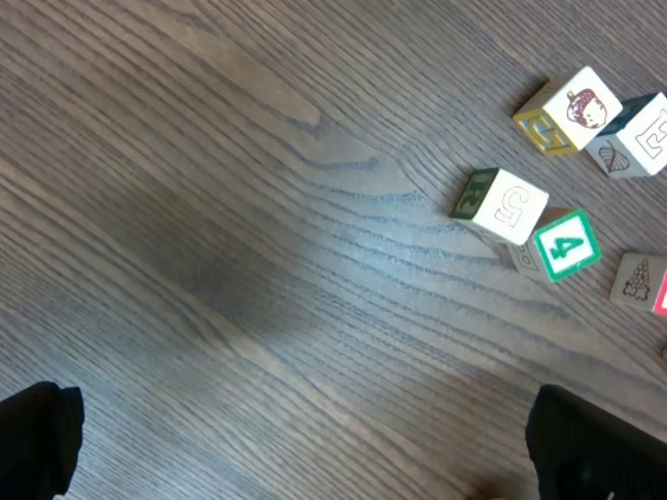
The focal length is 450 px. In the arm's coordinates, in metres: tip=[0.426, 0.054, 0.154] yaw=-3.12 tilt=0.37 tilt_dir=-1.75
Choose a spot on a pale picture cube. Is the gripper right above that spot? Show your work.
Pale picture cube: at (574, 104)
Going straight down, the gripper lands at: (264, 285)
Gap right in the image ≈ 0.152 m
Gap up in the image ≈ 0.097 m
Image right, in the arm's axes = (cos(yaw), sin(yaw)) = (cos(-3.12), sin(-3.12)) = (-1.000, -0.022)
Image up, in the arm's axes = (-sin(yaw), cos(yaw)) = (0.022, -1.000)
Move = gap right × image right + gap up × image up = 0.152 × (-1.000, -0.022) + 0.097 × (0.022, -1.000) = (-0.150, -0.100) m
Target = tip + move = (0.426, 0.054) + (-0.150, -0.100) = (0.276, -0.046) m
Distance to move = √((-0.150)² + (-0.100)²) = 0.180 m
Lined up (within 0.02 m)? 0.180 ≥ 0.02, so no
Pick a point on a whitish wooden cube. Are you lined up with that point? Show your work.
Whitish wooden cube: at (649, 134)
Going straight down, the gripper lands at: (264, 285)
Gap right in the image ≈ 0.192 m
Gap up in the image ≈ 0.083 m
Image right, in the arm's axes = (cos(yaw), sin(yaw)) = (cos(-3.12), sin(-3.12)) = (-1.000, -0.022)
Image up, in the arm's axes = (-sin(yaw), cos(yaw)) = (0.022, -1.000)
Move = gap right × image right + gap up × image up = 0.192 × (-1.000, -0.022) + 0.083 × (0.022, -1.000) = (-0.190, -0.087) m
Target = tip + move = (0.426, 0.054) + (-0.190, -0.087) = (0.236, -0.033) m
Distance to move = √((-0.190)² + (-0.087)²) = 0.209 m
Lined up (within 0.02 m)? 0.209 ≥ 0.02, so no
